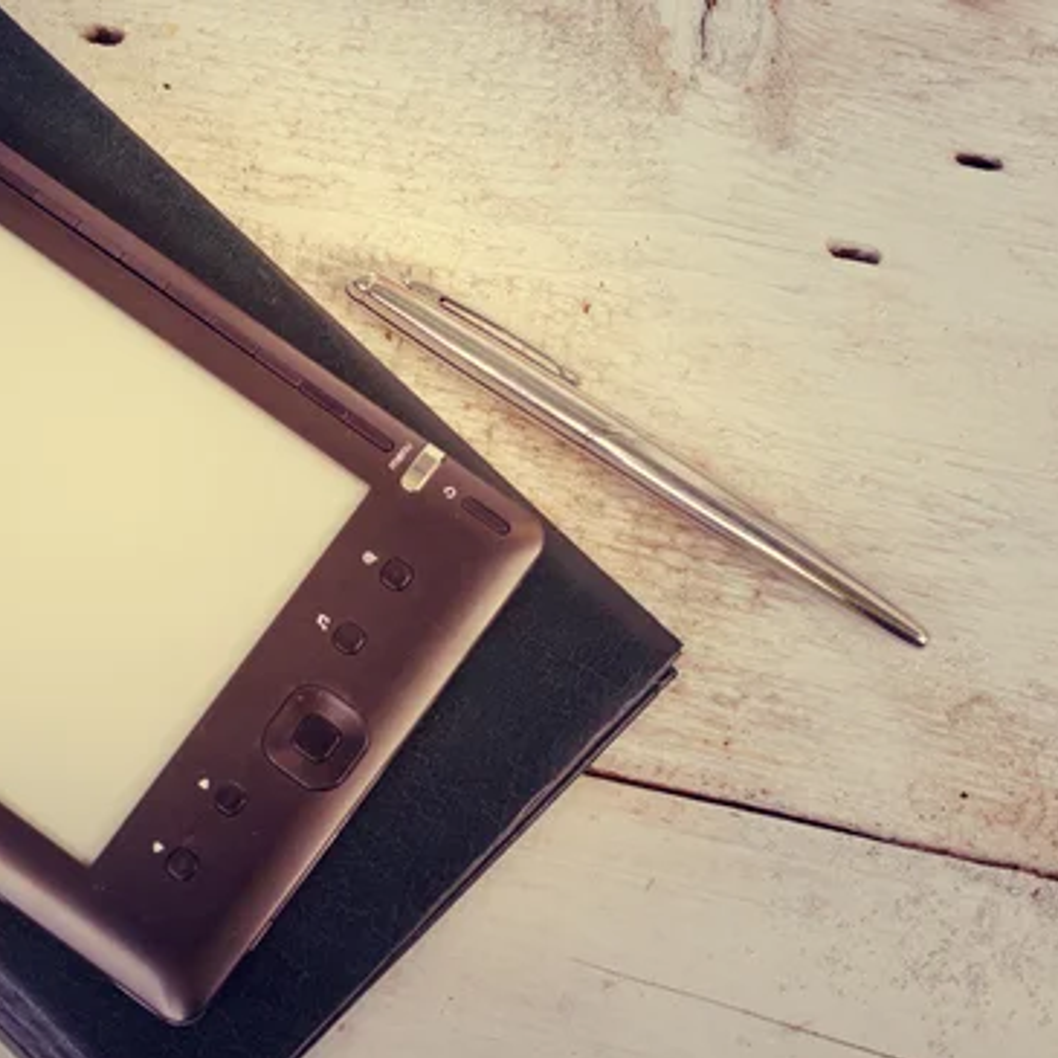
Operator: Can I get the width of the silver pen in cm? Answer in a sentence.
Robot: I'd say 0.9 cm.
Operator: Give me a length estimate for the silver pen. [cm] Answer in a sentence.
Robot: It measures roughly 14.0 cm.
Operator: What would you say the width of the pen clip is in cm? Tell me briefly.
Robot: 0.4 cm
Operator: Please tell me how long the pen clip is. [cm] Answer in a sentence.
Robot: It's about 4.1 cm long.
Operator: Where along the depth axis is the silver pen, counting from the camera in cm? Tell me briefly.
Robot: Looks like 43.9 cm.
